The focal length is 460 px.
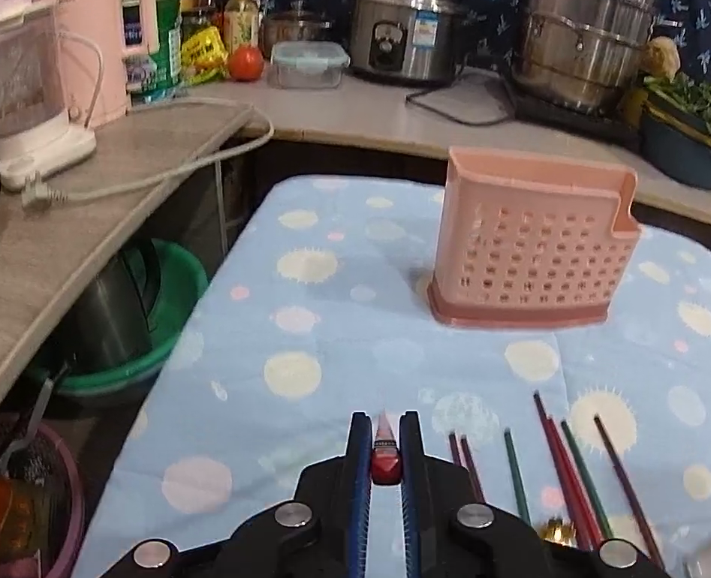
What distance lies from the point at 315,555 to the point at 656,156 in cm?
94.4

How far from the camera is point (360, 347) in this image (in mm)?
387

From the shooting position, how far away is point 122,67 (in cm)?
60.1

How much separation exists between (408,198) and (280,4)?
2.909 feet

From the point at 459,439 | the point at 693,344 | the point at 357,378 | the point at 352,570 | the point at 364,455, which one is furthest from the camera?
the point at 693,344

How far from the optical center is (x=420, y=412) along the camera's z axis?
336mm

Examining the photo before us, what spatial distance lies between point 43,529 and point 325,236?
0.48 m

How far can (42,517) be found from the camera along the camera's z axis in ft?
1.28

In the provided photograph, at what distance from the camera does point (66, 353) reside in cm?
52.1

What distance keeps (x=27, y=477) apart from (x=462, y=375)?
561 millimetres

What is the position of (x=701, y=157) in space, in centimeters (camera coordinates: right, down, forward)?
(63.4, -25.3, 65.1)

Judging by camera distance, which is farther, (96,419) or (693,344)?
(96,419)

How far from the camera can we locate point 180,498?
0.27 m

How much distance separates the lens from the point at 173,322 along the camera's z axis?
0.74m

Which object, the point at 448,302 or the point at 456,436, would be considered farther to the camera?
the point at 448,302

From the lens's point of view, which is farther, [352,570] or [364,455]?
[364,455]

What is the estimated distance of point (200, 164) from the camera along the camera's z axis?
49.0cm

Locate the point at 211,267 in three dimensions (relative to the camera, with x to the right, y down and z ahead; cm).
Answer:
(-27.1, -4.1, 83.6)

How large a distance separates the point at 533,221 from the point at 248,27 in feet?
2.98

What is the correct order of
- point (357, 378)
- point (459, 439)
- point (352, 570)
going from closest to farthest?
point (352, 570) < point (459, 439) < point (357, 378)

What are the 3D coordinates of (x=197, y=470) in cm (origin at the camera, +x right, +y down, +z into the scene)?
(-11.0, 12.3, 28.6)

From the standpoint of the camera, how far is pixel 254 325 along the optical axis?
15.76 inches

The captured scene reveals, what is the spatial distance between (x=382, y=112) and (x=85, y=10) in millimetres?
526
